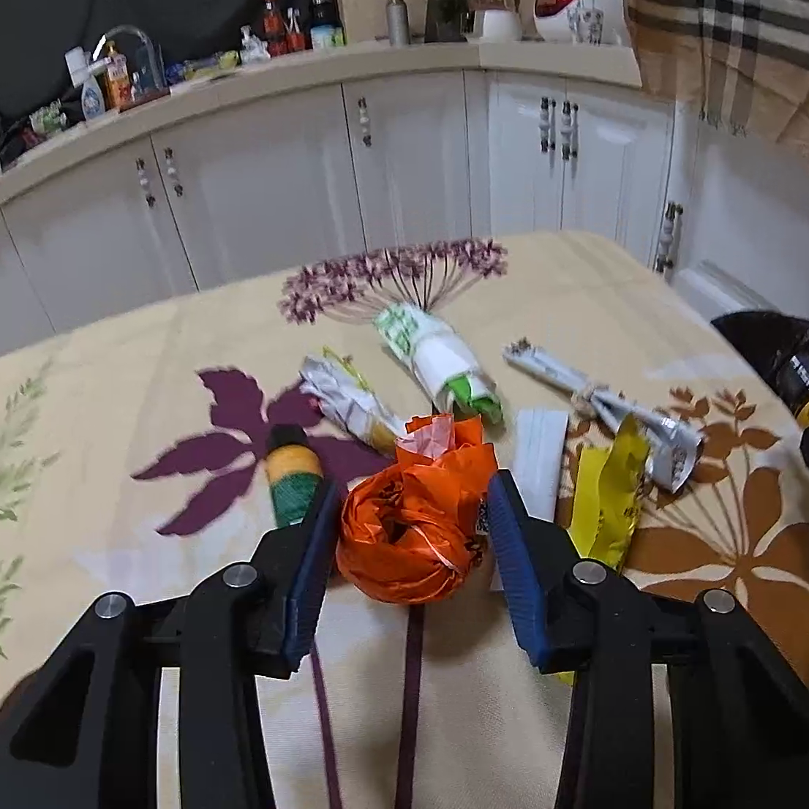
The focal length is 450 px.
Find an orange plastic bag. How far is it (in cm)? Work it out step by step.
Position in the image: (408, 521)
Edges: (350, 492), (476, 519)
Span in the image = sqrt((476 - 350)^2 + (519 - 492)^2) = 129 px
True span: about 3.3 cm
Distance = focal length * true span / span in the image = 450 * 3.3 / 129 = 11.5 cm
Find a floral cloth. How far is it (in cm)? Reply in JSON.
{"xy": [91, 462], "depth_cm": 20.4}
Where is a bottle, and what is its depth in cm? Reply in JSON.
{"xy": [270, 26], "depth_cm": 109.3}
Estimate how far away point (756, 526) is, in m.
0.141
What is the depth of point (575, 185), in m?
0.772
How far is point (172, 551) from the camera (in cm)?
16.4
